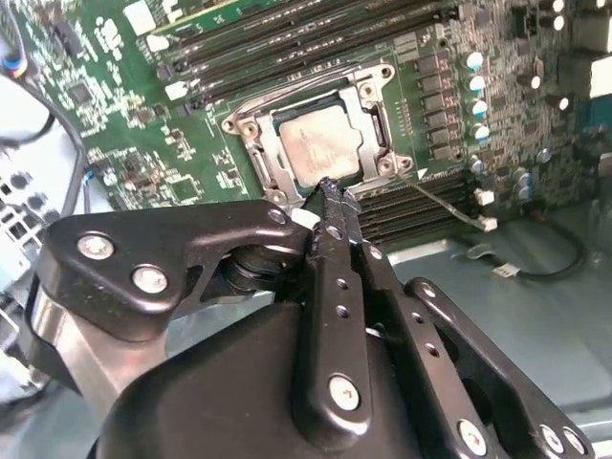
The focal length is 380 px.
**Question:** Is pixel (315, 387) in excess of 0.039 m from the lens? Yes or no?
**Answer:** yes

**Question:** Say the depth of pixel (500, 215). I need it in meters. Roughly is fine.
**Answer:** Roughly 0.25 m from the viewpoint.

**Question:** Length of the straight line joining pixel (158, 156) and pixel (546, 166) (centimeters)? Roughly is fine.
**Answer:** Approximately 24 cm.

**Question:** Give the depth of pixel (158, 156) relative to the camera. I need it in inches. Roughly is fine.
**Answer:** About 9 in.

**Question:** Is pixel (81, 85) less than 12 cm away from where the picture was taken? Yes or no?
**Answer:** no

